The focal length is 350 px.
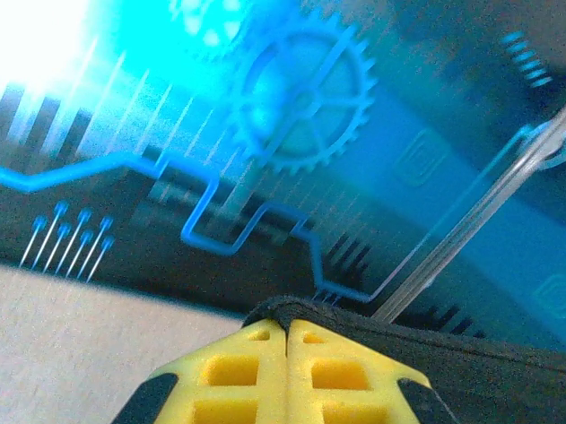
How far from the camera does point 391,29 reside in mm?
601

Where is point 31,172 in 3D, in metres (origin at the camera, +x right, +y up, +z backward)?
(-0.386, 0.061, -0.529)

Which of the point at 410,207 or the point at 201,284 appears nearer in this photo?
the point at 201,284

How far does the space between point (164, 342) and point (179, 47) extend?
502mm

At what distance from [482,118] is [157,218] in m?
0.724

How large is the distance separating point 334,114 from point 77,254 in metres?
0.535

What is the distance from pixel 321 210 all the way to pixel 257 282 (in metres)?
0.229

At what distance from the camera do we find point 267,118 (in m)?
0.615

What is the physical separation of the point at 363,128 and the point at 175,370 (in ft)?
2.234

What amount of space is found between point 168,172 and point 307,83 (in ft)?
0.939

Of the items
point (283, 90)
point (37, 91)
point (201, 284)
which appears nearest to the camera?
point (37, 91)

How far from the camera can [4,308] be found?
0.510 m

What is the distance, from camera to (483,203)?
91.3cm

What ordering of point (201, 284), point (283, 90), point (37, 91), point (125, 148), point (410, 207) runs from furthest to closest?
point (410, 207)
point (201, 284)
point (283, 90)
point (125, 148)
point (37, 91)

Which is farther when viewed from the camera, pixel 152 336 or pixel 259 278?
pixel 259 278

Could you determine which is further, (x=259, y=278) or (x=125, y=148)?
(x=259, y=278)

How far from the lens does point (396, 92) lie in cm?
67.2

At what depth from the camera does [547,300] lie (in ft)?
2.487

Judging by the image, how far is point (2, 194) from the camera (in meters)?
0.531

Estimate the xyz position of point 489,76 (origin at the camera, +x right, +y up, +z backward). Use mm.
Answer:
(429, 282, -720)

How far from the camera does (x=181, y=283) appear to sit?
746 mm

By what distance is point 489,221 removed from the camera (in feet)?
2.969

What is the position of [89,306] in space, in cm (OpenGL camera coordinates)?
(-33.8, -16.4, -60.2)
